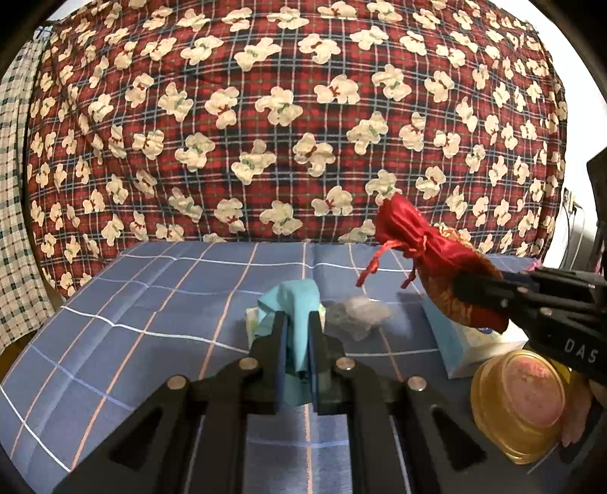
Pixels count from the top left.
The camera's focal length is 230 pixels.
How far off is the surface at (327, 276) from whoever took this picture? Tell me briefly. The surface at (327, 276) sits 13.6 in from the camera.
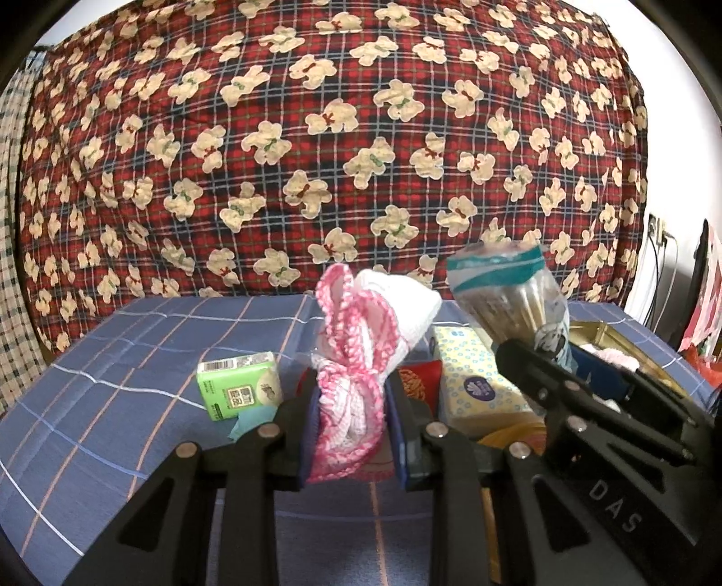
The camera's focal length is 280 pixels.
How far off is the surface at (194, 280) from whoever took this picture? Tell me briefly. The surface at (194, 280) sits 17.7 in from the camera.
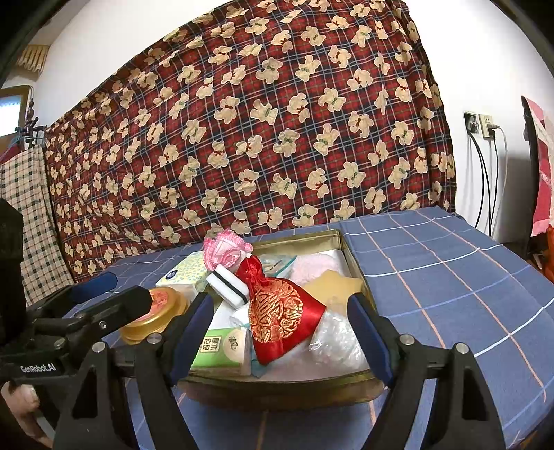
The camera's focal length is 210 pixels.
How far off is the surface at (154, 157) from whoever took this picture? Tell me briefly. The surface at (154, 157) sits 20.8 in from the camera.
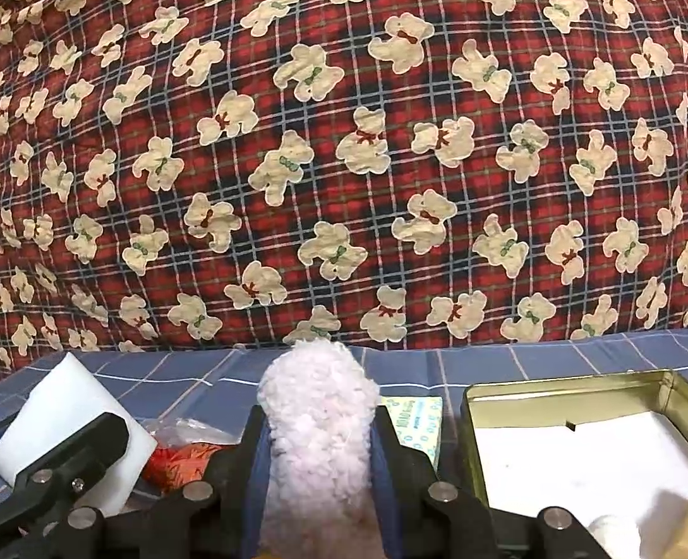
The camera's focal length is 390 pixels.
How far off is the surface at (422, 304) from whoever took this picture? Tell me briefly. The surface at (422, 304) sits 18.1 in from the camera.
